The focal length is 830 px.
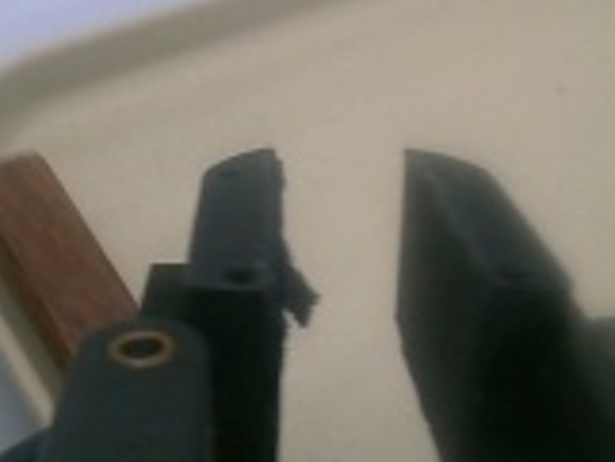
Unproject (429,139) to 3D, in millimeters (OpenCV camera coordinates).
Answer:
(27, -21, 187)

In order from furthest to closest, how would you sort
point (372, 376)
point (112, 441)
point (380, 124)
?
point (380, 124)
point (372, 376)
point (112, 441)

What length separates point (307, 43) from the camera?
0.192 metres

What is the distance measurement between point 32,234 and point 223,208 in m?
0.058

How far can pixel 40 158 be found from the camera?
0.471 feet

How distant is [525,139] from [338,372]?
0.080m

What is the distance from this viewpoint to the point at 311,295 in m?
0.150

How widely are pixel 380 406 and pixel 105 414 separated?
3.51 inches

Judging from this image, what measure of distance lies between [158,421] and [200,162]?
10.6 cm

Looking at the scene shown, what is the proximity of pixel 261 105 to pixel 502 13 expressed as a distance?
0.080 meters

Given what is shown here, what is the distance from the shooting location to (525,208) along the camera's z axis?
0.602 ft

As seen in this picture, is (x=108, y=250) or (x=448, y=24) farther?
(x=448, y=24)

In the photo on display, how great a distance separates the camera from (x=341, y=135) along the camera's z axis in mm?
180

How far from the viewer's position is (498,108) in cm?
19.9

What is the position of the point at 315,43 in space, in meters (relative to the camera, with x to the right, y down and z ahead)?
(0.002, -0.044, 0.193)

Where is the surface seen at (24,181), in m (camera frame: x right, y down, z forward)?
(-0.049, -0.009, 0.140)

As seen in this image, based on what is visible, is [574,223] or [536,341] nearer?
[536,341]

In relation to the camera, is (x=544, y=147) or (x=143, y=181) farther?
(x=544, y=147)

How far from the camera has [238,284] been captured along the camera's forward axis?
0.077 metres

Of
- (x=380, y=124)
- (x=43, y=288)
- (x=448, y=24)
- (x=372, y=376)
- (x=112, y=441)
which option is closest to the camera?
(x=112, y=441)

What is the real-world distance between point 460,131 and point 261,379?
12.6 cm

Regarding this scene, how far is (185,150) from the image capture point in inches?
6.49

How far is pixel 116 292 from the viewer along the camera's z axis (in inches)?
5.25
